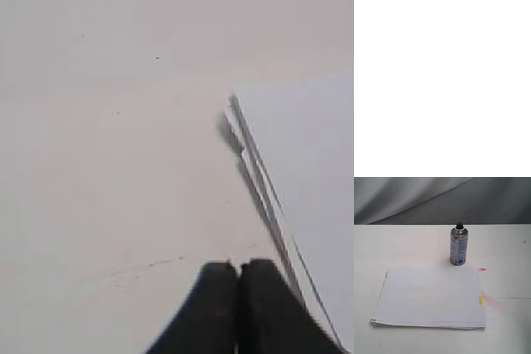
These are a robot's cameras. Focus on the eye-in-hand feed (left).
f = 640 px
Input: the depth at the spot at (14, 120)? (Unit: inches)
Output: It's about 17.2 in away.
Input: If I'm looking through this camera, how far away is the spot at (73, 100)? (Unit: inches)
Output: 17.6 in, roughly.
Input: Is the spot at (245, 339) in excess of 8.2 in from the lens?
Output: No.
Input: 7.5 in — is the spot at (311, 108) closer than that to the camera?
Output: No.
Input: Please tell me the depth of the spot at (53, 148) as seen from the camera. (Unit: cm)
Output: Estimated at 41.0 cm.
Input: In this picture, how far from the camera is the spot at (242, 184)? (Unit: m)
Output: Around 0.369 m.
